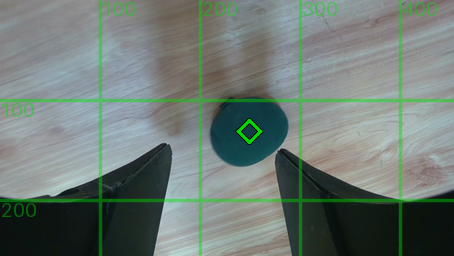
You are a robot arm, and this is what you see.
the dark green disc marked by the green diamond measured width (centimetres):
5.2
